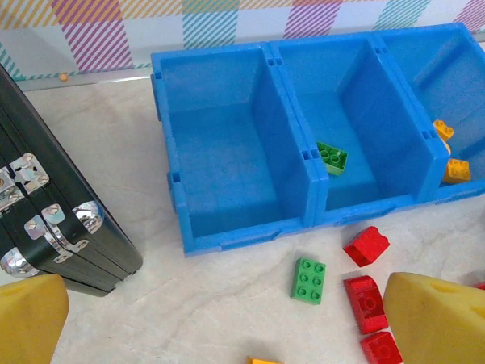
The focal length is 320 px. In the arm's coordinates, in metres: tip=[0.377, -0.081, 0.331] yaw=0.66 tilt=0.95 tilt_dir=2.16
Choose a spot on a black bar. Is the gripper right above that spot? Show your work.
Black bar: at (49, 210)
Where the gripper would land: (198, 328)
Error right in the picture ≈ -0.099 m
Error up in the picture ≈ 0.059 m
Picture right, in the arm's axes = (cos(yaw), sin(yaw)) = (cos(0.66), sin(0.66)) = (0.790, 0.613)
Picture up, in the arm's axes = (-sin(yaw), cos(yaw)) = (-0.613, 0.790)
Move = error right × picture right + error up × picture up = -0.099 × (0.790, 0.613) + 0.059 × (-0.613, 0.790) = (-0.114, -0.014) m
New position = tip + move = (0.377, -0.081) + (-0.114, -0.014) = (0.263, -0.095) m
Length of the move = √((-0.114)² + (-0.014)²) = 0.115 m
Lined up (within 0.02 m)? 0.115 ≥ 0.02, so no
